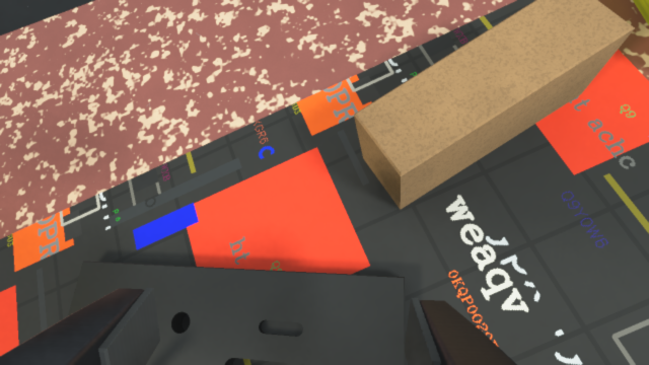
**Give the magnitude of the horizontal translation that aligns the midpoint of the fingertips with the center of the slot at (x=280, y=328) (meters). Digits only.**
0.020

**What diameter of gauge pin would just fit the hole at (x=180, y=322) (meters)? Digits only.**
0.009

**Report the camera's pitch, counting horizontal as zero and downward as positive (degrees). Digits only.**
67

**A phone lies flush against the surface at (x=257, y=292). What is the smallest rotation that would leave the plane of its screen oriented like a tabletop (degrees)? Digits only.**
0

